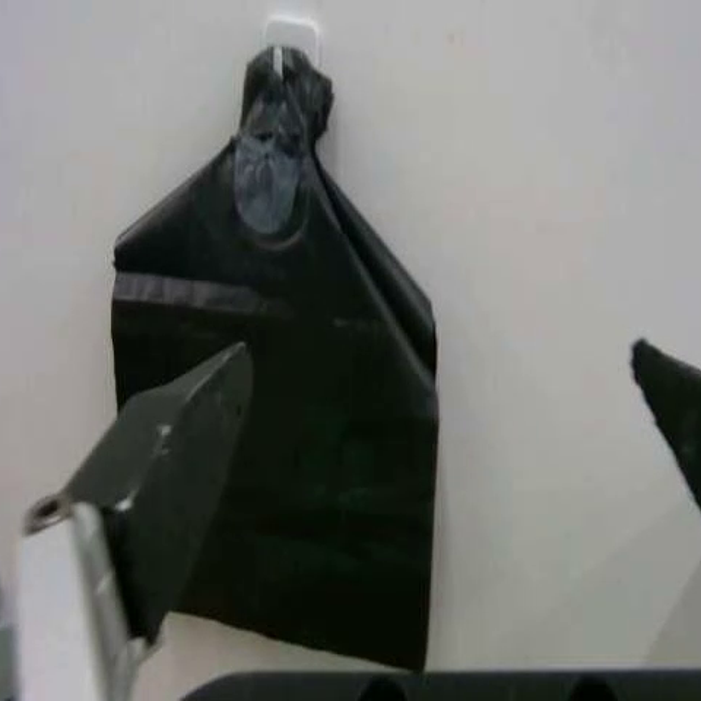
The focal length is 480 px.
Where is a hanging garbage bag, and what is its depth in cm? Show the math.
Pixel: (294, 425)
Opposite edges: (114, 357), (435, 357)
Apparent size = 435 - 114 = 321 px
Physical size ≈ 29.8 cm
Depth = focal length × physical size / apparent size = 480 × 29.8 / 321 = 44.6 cm
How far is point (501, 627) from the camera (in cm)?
51.0
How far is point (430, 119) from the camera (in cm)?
42.3
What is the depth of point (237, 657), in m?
0.54
